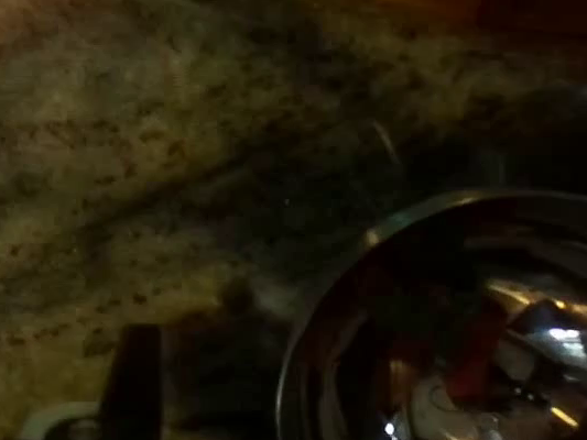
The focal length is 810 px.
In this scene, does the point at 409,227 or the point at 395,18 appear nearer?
the point at 409,227

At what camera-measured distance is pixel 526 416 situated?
0.808 feet

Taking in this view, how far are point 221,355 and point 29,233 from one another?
0.077 meters

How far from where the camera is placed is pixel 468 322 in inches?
9.99

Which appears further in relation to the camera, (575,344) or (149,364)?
(575,344)

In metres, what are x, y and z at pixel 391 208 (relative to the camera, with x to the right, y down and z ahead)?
(0.032, -0.003, 0.269)

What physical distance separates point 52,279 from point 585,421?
0.561ft

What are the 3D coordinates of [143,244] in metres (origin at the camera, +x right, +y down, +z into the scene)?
(-0.049, 0.008, 0.261)

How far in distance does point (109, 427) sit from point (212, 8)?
16.1 cm

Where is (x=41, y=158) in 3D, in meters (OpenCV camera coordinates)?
(-0.079, -0.019, 0.249)

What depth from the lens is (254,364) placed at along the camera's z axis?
0.909 feet

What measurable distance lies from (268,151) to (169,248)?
0.045 metres

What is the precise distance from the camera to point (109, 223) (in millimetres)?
258

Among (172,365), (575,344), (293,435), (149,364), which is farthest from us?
(172,365)

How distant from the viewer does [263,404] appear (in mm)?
282

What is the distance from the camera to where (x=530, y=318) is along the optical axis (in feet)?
0.827

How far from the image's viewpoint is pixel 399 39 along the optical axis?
0.255m

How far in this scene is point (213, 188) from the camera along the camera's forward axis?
0.259 metres

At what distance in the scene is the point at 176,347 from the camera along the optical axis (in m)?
0.272

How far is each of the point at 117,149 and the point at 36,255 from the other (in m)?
0.045

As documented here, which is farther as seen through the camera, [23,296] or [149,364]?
[23,296]

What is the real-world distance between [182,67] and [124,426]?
0.150 meters

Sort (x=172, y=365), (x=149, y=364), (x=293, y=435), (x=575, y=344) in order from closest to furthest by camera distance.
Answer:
(x=149, y=364) → (x=293, y=435) → (x=575, y=344) → (x=172, y=365)
